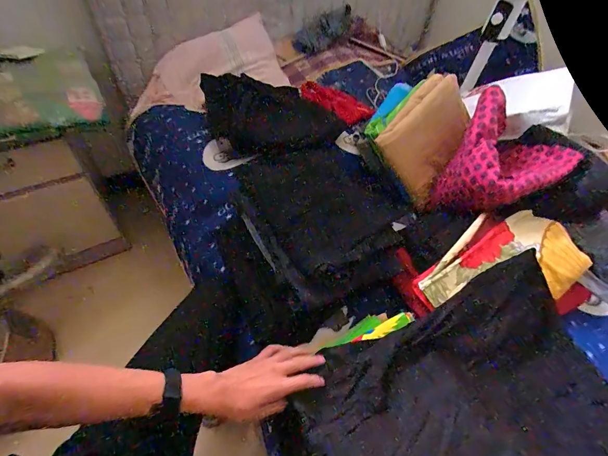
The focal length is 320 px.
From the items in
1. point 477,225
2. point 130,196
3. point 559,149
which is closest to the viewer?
point 130,196

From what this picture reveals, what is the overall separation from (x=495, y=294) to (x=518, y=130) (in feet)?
1.658

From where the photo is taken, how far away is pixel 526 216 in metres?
0.787

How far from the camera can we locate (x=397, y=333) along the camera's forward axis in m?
0.605

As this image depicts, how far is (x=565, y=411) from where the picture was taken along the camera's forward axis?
1.929 feet

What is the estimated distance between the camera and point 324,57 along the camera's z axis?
4.782 ft

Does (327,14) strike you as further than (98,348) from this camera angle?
Yes

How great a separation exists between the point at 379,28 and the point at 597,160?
3.705 feet

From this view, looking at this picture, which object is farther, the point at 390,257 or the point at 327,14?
the point at 327,14

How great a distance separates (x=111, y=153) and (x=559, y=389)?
0.874m

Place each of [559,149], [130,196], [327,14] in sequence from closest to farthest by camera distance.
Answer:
[130,196], [559,149], [327,14]

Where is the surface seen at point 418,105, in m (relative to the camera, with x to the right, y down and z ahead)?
(0.291, -0.310, 0.816)

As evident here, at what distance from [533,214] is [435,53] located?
878mm

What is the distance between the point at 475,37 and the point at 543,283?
101.3 centimetres

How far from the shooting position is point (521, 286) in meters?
0.702

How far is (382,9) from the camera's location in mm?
1524

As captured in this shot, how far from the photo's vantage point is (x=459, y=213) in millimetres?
780

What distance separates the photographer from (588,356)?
688 millimetres

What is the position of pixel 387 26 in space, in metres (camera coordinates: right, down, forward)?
(0.417, -1.010, 1.619)

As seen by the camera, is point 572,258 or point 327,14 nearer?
point 572,258

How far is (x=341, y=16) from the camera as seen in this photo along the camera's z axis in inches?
54.29

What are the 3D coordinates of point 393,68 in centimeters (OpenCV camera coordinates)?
(38.5, -68.7, 139.3)

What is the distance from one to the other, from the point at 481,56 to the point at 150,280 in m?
1.321
